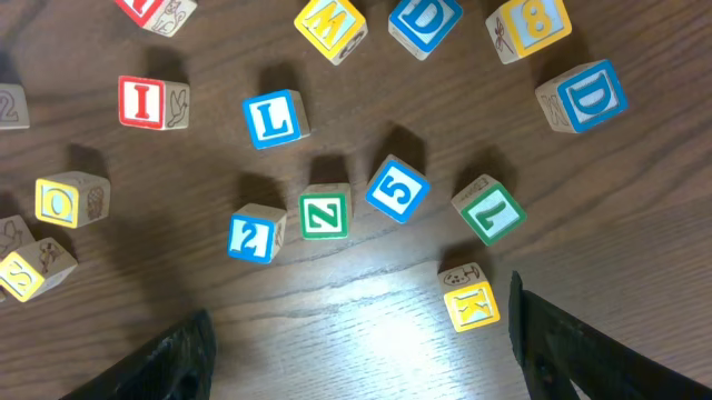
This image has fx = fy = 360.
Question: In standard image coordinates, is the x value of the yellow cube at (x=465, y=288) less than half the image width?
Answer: no

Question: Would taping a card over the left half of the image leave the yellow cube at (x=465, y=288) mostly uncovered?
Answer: yes

